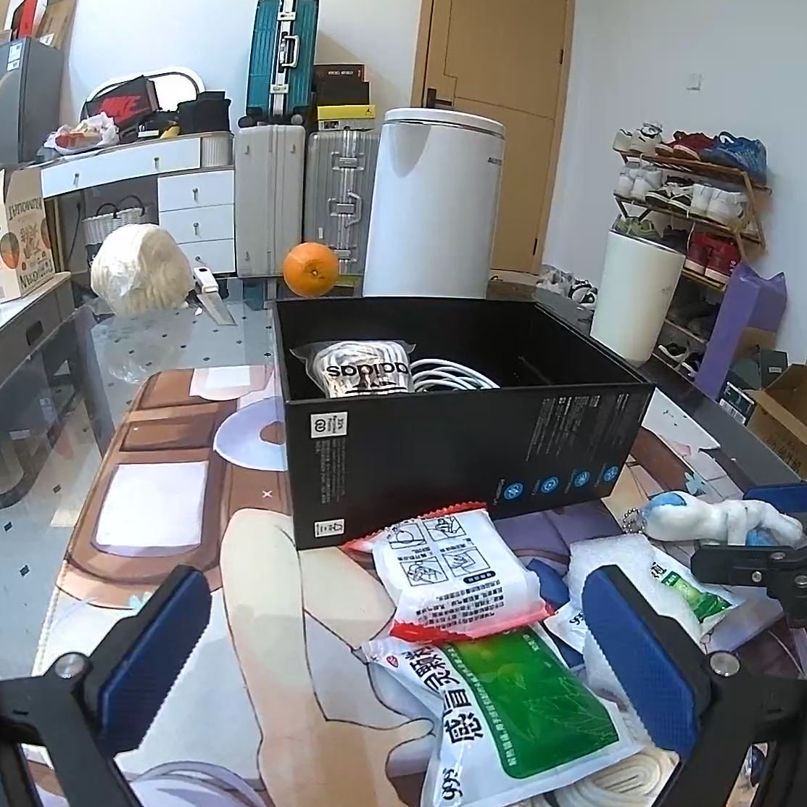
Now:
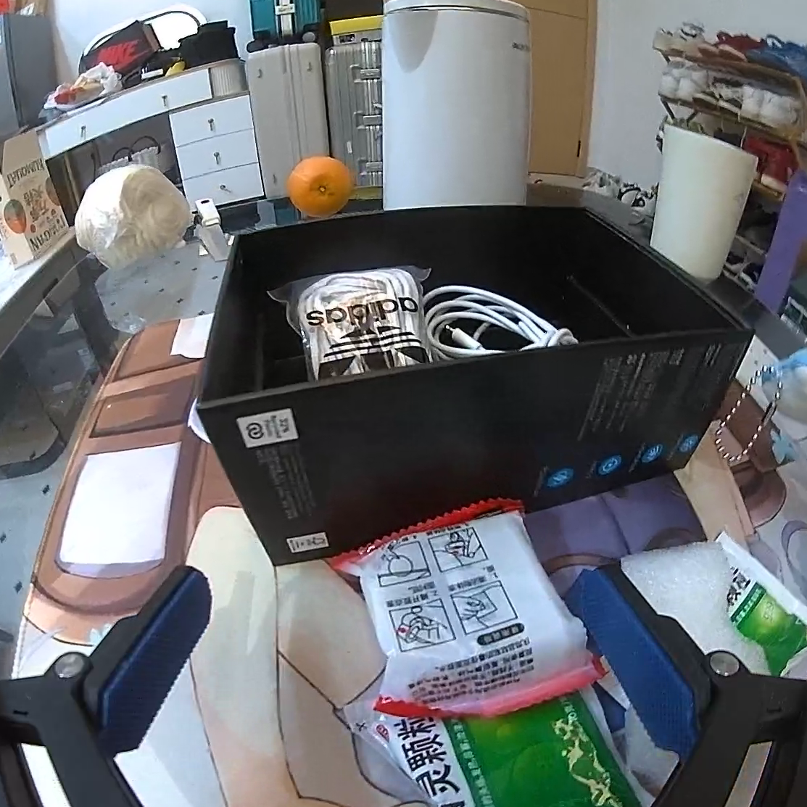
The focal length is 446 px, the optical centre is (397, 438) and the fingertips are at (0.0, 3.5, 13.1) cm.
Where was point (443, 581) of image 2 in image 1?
[436, 546]
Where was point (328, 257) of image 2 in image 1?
[337, 327]
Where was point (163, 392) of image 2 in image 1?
[186, 423]
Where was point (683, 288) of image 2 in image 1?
[607, 361]
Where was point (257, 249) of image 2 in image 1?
[288, 314]
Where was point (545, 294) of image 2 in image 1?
[501, 370]
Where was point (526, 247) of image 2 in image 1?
[488, 333]
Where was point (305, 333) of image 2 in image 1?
[322, 382]
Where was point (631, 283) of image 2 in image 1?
[566, 358]
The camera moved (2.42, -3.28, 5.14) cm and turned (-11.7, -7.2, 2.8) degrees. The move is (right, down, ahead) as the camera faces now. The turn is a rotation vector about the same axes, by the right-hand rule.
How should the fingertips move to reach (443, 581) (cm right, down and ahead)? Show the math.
Match in image 1: (436, 546)
Lens distortion: small
Without the rotation = (436, 546) rotated by (11.7, 7.2, -2.8) degrees = (495, 451)
Shift in y = 451 - 581 = -130 px
Pixels from centre = 451 - 438 = 13 px
Depth = (focal length * move down - pixels from centre * move ahead) / shift = (446 * (-3.28) - 13 * 5.14) / (-130) = (-1462.88 - 66.82) / (-130) = -1529.7 / (-130) = 11.8 cm
Right of the camera = (x - centre x) * depth / focal length = (443 - 397) * 11.8 / 446 = 1.2 cm
Down from the camera = (y - centre y) * depth / focal length = (581 - 438) * 11.8 / 446 = 3.8 cm
Offset = (right, down, depth) - fingertips = (1.2, 3.8, 11.8) - (0.0, 3.5, 13.1) = (1.2, 0.3, -1.3) cm
Between the fingers? yes
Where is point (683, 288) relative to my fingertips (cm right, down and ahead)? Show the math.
Match in image 1: (607, 361)
Lens distortion: too large to triangulate
Depth by eye: about 14.3 cm
Right of the camera: about 11.3 cm
Down from the camera: about -6.0 cm
Offset = (right, down, depth) - fingertips = (11.3, -6.0, 14.3) - (0.0, 3.5, 13.1) = (11.3, -9.5, 1.2) cm
Between the fingers? no
